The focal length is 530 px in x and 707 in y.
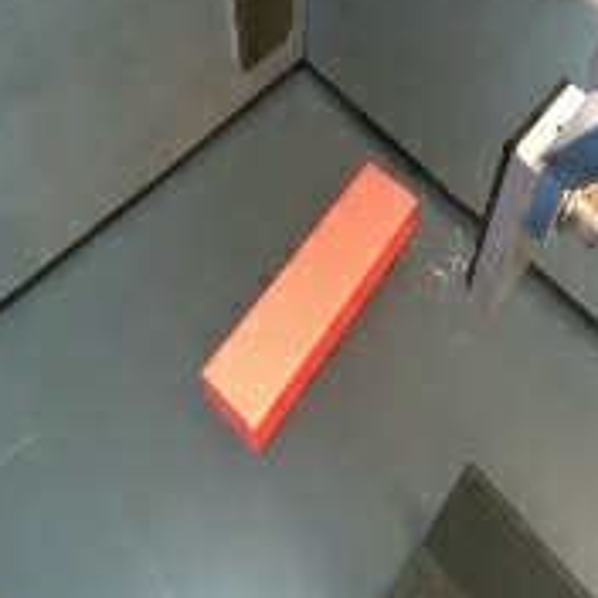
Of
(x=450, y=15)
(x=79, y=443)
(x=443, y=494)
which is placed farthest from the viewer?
(x=450, y=15)

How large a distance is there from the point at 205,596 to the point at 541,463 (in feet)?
0.598

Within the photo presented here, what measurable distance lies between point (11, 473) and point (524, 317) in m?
0.301

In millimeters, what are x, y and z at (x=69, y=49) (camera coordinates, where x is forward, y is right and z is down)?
(338, -146, -119)

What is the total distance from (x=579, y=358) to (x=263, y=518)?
7.72 inches

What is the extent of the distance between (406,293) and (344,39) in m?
0.164

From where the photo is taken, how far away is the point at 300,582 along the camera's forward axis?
26.8cm

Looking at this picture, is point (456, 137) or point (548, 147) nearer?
point (548, 147)

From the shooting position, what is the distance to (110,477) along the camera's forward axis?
11.60 inches

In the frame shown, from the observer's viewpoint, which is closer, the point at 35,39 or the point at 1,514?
the point at 1,514

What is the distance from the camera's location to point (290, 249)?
0.352m

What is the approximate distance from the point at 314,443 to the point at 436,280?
112 millimetres

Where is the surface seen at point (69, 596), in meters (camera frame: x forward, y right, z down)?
(0.271, -0.111, 0.108)

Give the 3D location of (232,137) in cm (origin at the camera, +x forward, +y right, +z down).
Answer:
(39.7, -4.9, -9.1)

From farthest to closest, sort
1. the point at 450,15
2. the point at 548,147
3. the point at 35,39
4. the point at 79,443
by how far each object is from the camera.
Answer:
1. the point at 450,15
2. the point at 35,39
3. the point at 79,443
4. the point at 548,147

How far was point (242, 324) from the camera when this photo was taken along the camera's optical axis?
0.300 metres

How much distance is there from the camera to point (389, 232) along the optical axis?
32.2 centimetres

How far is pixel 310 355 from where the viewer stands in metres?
0.294

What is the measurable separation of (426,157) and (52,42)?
249mm

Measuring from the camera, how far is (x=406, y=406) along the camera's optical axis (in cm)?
30.3

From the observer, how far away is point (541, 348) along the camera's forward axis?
31.4 centimetres

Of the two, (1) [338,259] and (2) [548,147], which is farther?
(1) [338,259]

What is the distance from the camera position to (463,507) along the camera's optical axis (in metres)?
0.251
